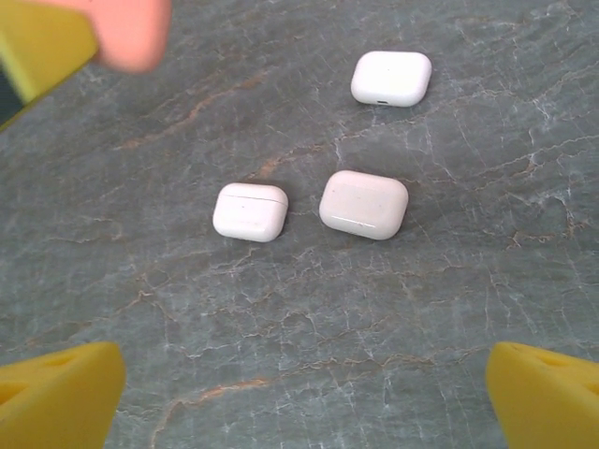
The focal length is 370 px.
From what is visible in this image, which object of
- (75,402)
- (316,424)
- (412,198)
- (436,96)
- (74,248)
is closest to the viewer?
(75,402)

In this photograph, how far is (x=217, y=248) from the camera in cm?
30.1

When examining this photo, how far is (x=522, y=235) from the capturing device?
0.231 meters

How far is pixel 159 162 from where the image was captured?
0.355m

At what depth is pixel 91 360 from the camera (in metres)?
0.081

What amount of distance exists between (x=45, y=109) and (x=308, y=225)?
391 mm

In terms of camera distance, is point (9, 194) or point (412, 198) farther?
point (9, 194)

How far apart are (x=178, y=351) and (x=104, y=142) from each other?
24.6 centimetres

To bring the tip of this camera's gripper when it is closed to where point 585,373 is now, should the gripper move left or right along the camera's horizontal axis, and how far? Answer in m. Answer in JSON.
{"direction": "right", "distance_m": 0.056}

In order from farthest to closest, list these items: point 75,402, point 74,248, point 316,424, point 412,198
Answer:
point 74,248 > point 412,198 > point 316,424 > point 75,402

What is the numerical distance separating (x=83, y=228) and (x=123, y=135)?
0.347 feet

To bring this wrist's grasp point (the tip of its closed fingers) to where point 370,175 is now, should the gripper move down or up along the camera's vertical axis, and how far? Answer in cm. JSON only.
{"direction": "up", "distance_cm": 6.8}

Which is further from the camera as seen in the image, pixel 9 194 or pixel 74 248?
pixel 9 194

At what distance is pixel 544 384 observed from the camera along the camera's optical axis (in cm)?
7.3

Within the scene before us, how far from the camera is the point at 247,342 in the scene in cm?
26.5

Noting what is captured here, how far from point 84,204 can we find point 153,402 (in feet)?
0.696

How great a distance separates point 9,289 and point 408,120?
412mm

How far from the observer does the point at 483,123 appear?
0.868 feet

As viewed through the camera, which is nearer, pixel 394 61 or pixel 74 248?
pixel 394 61

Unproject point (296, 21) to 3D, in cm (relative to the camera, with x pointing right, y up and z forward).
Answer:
(-0.7, 19.8, 36.1)

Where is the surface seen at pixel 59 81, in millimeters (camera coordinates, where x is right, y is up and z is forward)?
(-91, 52, 136)

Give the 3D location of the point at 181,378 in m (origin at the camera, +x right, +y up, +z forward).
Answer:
(-0.092, -0.118, 0.272)

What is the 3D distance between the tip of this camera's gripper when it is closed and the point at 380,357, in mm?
158

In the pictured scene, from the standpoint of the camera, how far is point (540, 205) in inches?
9.20

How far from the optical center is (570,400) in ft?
0.216

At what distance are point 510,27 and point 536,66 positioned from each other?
0.043 metres

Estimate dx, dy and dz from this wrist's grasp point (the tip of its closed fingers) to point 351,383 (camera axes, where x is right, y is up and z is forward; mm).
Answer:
(31, -69, 141)
